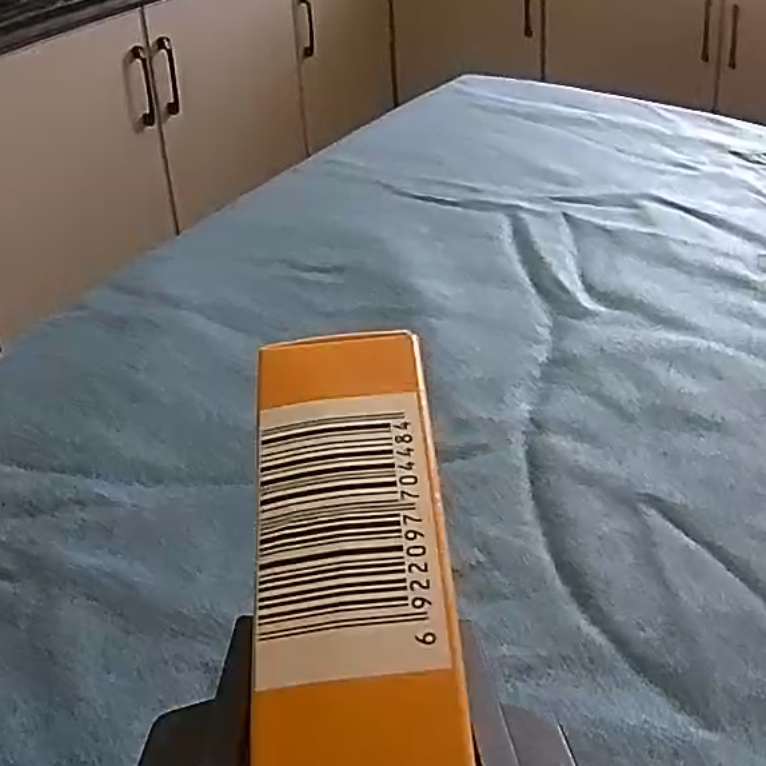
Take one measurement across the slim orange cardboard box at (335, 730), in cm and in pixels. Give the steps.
Real size ≈ 2.3 cm
Edge pixels: (250, 738), (471, 719)
Size in the image = √((471 - 250)² + (738 - 719)²) = 222 px
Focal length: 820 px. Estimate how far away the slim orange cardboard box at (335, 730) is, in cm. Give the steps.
Depth = focal length × real size / size in the image = 820 × 2.3 / 222 = 8.5 cm
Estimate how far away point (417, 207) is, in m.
0.438
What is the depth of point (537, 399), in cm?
29.6
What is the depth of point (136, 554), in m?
0.244
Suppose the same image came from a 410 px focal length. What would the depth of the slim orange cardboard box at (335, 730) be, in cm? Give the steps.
Depth = focal length × real size / size in the image = 410 × 2.3 / 222 = 4.2 cm
